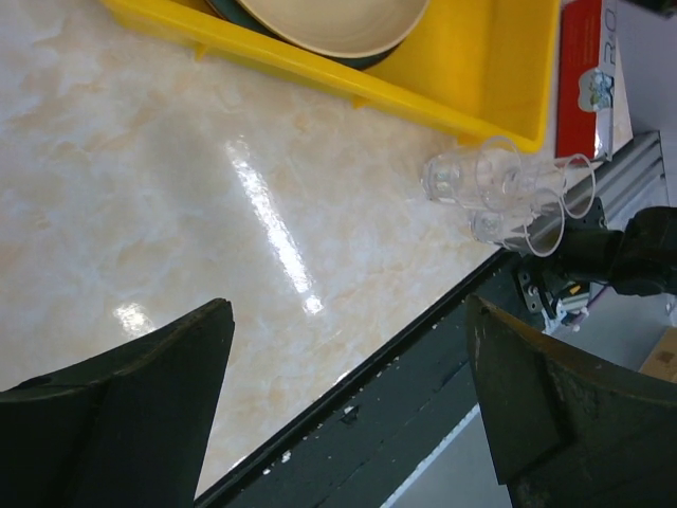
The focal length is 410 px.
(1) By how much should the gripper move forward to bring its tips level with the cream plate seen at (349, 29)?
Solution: 25.0 cm.
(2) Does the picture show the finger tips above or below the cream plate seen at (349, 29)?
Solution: Below.
